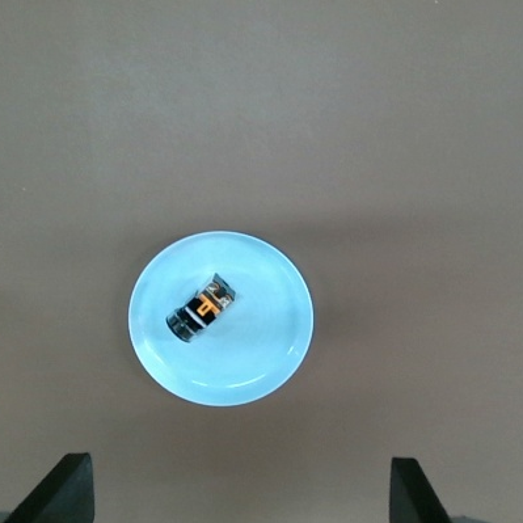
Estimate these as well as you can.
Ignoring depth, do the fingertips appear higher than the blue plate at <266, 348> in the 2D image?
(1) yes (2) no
2
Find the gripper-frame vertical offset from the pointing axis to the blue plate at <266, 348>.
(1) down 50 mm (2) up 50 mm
1
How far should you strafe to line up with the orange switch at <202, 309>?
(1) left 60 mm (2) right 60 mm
1
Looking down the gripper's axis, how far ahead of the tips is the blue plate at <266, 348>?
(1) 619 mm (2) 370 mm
2
